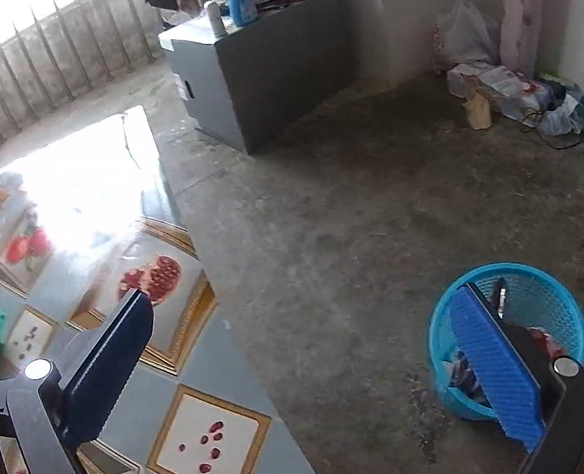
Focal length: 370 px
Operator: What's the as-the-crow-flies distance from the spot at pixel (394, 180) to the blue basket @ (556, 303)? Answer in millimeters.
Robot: It's about 600 mm.
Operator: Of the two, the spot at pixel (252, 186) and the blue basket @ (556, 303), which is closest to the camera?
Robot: Going with the blue basket @ (556, 303).
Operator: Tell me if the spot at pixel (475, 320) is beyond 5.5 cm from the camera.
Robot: yes
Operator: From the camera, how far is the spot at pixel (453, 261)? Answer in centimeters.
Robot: Maybe 79.5 cm.
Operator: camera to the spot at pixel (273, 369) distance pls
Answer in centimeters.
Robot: The depth is 72.3 cm.
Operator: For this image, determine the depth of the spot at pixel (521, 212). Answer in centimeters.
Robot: It's about 82.9 cm away.
